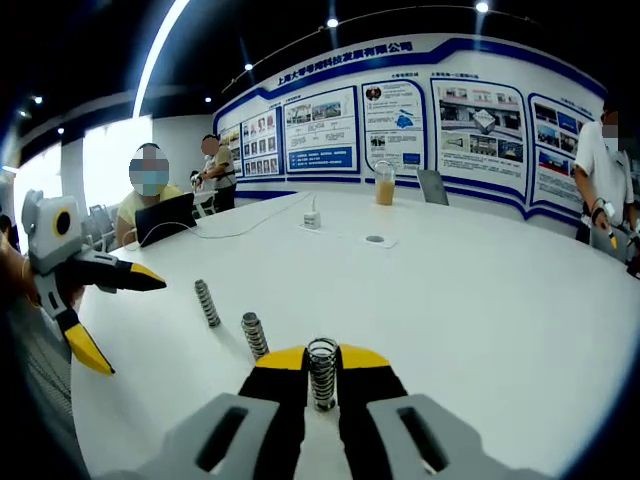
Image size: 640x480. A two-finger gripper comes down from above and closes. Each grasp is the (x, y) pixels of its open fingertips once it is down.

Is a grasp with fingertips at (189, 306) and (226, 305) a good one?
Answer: Yes

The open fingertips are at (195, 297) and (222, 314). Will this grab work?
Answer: Yes

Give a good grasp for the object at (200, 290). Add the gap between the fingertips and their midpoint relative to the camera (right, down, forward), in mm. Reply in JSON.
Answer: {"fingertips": [[188, 311], [226, 298]], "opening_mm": 49, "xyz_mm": [-128, 64, 201]}

